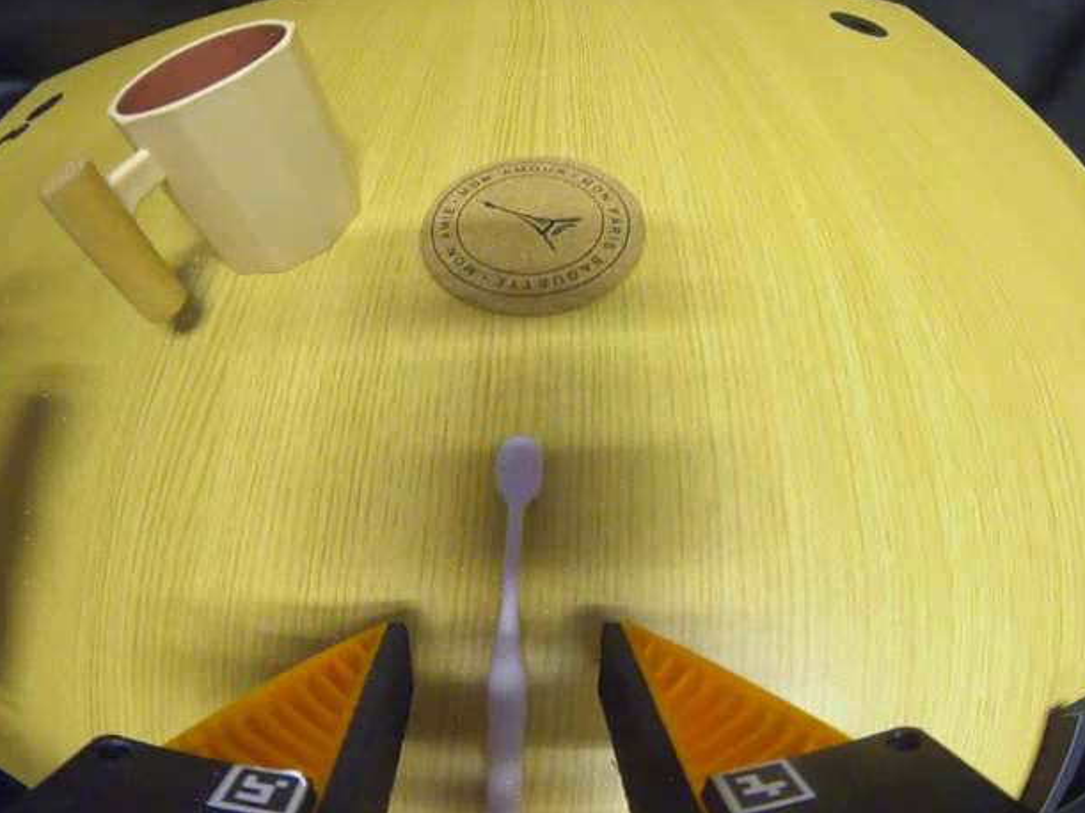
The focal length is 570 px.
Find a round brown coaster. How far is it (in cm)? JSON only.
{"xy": [537, 221], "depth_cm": 24.0}
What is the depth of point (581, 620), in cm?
15.6
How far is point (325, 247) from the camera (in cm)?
24.3
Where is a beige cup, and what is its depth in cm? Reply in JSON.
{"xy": [221, 114], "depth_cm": 16.2}
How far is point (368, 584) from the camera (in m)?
0.172
